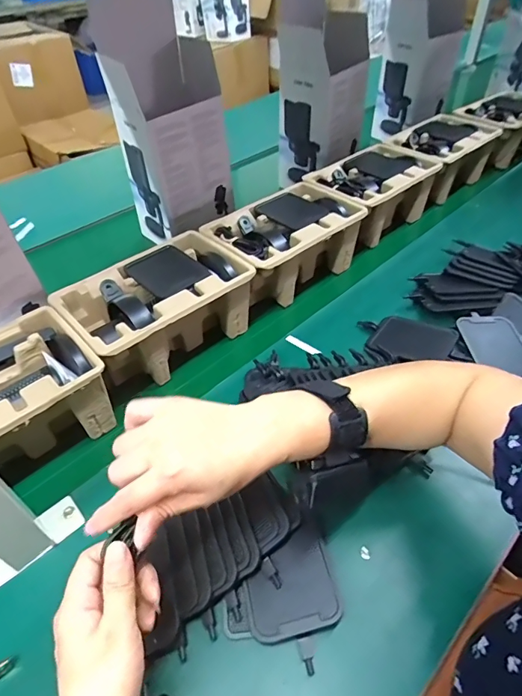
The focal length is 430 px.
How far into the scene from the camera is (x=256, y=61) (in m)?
1.85

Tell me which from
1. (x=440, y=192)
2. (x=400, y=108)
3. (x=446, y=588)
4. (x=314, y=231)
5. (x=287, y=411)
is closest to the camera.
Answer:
(x=287, y=411)

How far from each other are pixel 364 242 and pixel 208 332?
33.7cm

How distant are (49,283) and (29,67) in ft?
3.93

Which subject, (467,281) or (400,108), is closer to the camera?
(467,281)

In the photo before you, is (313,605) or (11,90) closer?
(313,605)

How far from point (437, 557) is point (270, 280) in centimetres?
39.7

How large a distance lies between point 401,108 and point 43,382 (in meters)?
1.08

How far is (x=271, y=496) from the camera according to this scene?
0.40 metres

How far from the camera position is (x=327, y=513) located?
1.367 ft

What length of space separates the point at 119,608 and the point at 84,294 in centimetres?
38.3

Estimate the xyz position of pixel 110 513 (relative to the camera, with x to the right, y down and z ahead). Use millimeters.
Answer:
(-105, 115, 296)

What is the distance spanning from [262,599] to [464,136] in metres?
0.94

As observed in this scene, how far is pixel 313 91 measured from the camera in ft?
2.61

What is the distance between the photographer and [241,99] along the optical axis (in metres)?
2.01

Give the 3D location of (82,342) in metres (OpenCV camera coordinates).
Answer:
(-0.197, -0.006, 0.471)

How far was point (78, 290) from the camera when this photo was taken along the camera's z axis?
1.777 ft

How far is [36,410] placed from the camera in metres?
0.41

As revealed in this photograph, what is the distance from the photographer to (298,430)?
31.9cm

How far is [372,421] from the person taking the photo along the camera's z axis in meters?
0.39

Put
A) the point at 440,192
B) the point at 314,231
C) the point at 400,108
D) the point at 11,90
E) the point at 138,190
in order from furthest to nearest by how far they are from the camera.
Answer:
1. the point at 11,90
2. the point at 400,108
3. the point at 440,192
4. the point at 138,190
5. the point at 314,231

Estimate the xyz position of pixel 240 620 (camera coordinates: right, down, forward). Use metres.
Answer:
(-0.017, 0.230, 0.359)

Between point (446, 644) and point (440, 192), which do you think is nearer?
point (446, 644)
